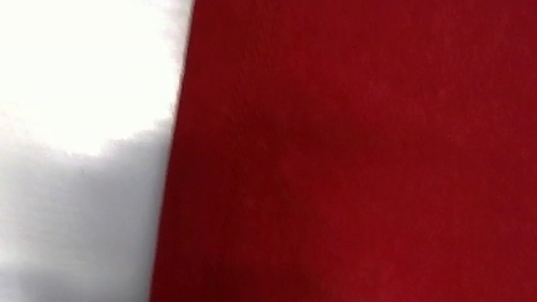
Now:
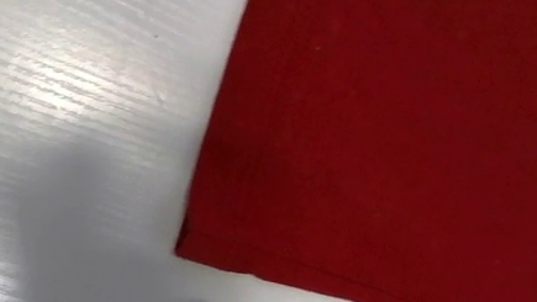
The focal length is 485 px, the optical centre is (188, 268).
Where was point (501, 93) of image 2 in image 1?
[507, 145]
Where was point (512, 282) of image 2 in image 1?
out of view
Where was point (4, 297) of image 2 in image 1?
out of view
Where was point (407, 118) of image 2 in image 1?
[390, 199]
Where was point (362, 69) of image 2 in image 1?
[323, 157]
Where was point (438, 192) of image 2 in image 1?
[444, 272]
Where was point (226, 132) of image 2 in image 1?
[175, 256]
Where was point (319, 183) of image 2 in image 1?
[292, 289]
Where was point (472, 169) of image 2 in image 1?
[483, 238]
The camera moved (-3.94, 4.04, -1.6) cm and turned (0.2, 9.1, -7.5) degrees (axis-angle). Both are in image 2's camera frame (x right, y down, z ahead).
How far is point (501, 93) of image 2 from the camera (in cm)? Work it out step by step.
Match in image 1: (507, 145)
Lens distortion: too large to triangulate
Estimated depth ~ 18.3 cm
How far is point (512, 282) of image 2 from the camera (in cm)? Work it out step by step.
Match in image 1: out of view, so can't triangulate
Estimated depth ~ 20.3 cm
